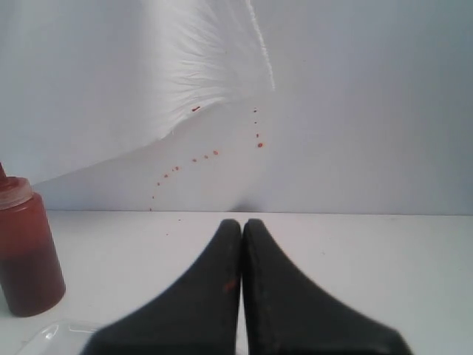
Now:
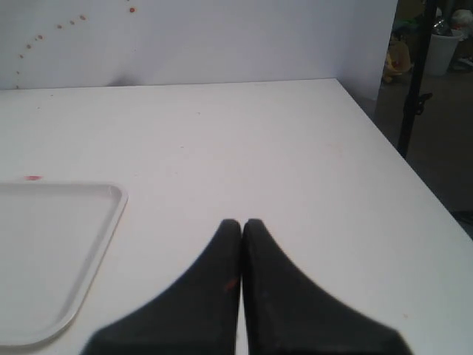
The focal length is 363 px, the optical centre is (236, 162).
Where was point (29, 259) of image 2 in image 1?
out of view
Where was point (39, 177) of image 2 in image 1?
hidden
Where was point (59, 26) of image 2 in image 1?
[194, 160]
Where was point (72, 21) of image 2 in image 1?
[206, 155]
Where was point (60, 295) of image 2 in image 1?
out of view
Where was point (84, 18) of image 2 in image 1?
[217, 153]
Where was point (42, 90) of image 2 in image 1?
[171, 213]
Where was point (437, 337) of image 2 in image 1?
out of view
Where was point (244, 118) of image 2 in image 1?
[379, 265]
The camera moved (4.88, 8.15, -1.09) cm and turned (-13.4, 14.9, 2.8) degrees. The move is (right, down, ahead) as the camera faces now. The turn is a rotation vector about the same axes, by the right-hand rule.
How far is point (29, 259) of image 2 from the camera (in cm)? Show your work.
Same point in image 1: out of view, so can't triangulate
Depth ≈ 34.2 cm
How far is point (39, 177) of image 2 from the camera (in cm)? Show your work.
Same point in image 1: hidden, so can't triangulate
Depth ≈ 45.1 cm
